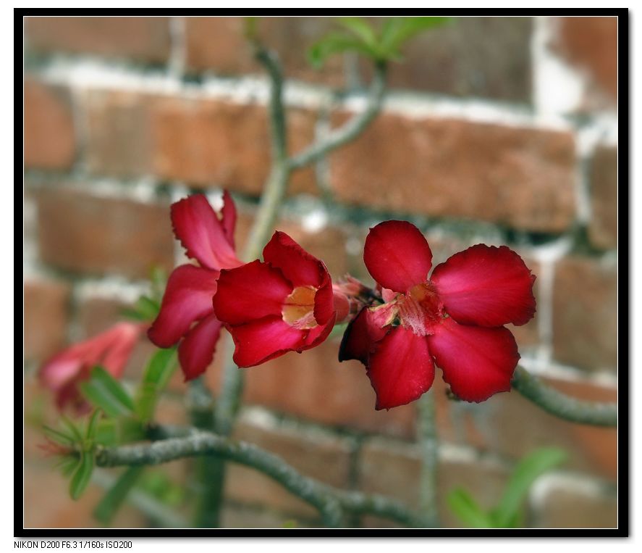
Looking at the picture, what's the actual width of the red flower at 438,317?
6.4 cm
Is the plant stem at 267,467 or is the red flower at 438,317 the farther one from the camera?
the plant stem
